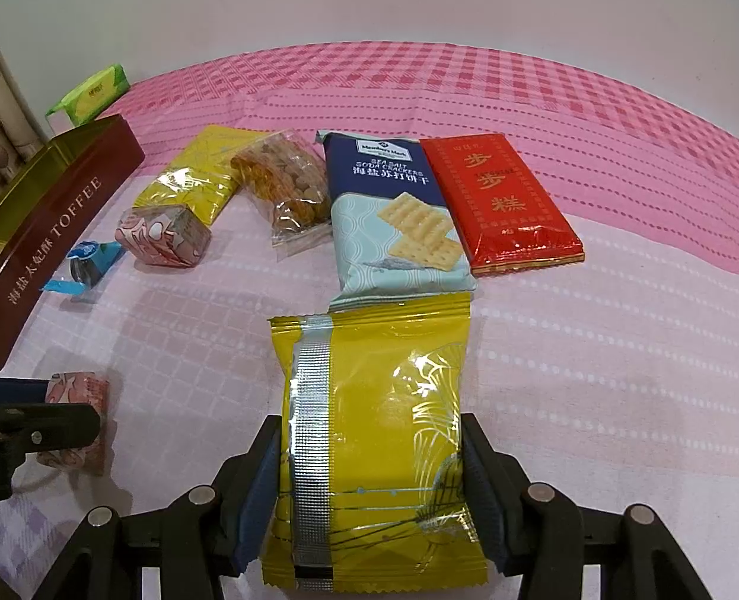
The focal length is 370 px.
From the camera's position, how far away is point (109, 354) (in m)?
0.155

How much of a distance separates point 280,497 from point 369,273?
0.080 meters

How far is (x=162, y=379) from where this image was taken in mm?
144

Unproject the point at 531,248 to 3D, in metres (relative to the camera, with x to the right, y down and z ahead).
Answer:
(0.073, -0.024, 0.154)

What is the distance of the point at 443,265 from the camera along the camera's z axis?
0.461ft

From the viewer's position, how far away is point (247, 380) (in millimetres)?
141

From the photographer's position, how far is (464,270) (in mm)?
142

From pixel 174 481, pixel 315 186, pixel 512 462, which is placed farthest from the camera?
pixel 315 186

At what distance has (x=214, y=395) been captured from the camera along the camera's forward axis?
0.453ft

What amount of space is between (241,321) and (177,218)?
0.203 ft

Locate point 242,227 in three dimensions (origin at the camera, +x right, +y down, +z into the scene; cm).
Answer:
(-7.0, -4.1, 19.3)

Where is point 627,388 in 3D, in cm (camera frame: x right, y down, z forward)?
(10.7, 3.4, 12.1)

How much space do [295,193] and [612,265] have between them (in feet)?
0.536

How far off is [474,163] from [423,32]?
297 mm

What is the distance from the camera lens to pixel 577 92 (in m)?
0.268

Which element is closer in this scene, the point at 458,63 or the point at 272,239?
the point at 272,239

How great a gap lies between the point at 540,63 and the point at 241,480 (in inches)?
17.71

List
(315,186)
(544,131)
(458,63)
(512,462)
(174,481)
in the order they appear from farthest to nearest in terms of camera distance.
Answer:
1. (458,63)
2. (544,131)
3. (315,186)
4. (174,481)
5. (512,462)

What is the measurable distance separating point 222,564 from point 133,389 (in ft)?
0.387

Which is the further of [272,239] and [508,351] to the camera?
[272,239]

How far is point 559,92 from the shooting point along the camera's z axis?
267mm

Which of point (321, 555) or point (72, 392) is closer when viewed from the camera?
point (321, 555)

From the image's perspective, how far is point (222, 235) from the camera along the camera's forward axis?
192 millimetres
